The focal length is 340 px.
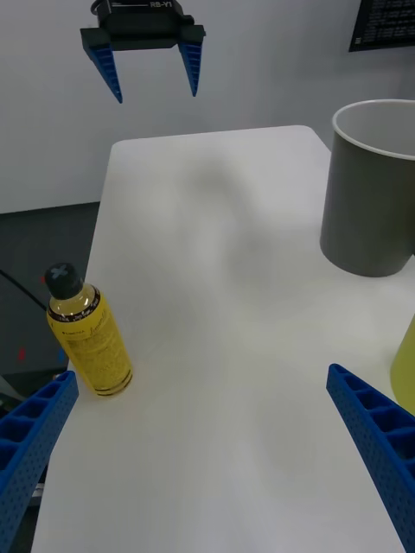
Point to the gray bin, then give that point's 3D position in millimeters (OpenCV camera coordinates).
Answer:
(367, 207), at (236, -104, 486)

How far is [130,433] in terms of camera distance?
414 mm

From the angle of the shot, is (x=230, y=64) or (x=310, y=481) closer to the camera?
(x=310, y=481)

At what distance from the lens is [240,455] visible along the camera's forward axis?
39.6cm

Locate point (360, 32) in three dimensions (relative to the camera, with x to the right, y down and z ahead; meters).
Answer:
(0.615, -0.970, 1.315)

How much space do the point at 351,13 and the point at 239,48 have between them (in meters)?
0.533

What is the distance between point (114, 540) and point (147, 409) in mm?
138

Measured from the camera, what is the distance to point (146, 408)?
17.19 inches

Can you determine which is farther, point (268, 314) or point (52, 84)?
point (52, 84)

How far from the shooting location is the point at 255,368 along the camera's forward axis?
474 millimetres

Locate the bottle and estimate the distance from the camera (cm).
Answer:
[86, 341], 35.6 cm

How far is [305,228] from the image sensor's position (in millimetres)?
684

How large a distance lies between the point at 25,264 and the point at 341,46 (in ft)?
6.285

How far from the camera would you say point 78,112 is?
1682mm

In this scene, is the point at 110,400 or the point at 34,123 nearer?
the point at 110,400

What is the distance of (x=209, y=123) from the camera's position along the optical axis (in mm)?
1829

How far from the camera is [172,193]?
0.793 m

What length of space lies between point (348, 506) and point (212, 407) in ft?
0.596

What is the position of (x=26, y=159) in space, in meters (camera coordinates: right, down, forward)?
(-0.950, -0.644, 1.802)
